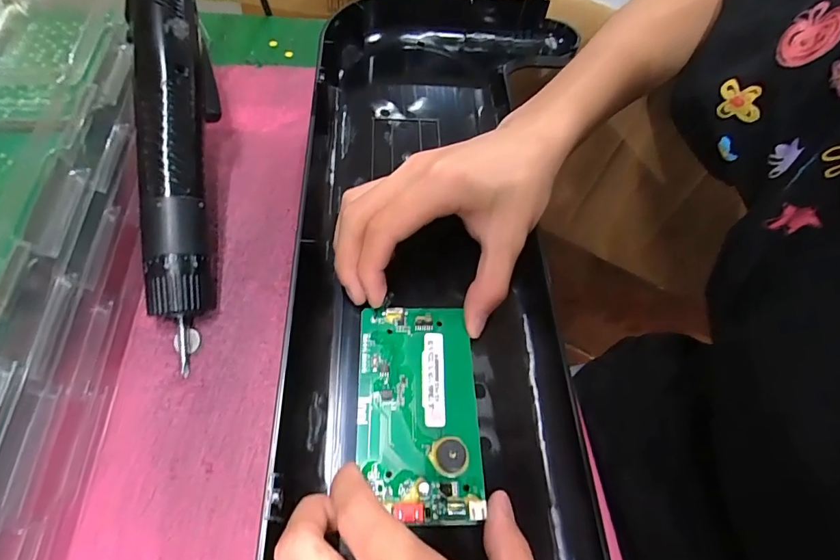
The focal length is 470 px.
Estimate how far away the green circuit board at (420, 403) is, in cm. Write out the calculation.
Edge pixels: (420, 309), (420, 525)
Physical size ≈ 11.1 cm
Size in pixels = 525 − 309 = 216 px
Distance from the camera = focal length × physical size ÷ size in pixels = 470 × 11.1 ÷ 216 = 24.2 cm
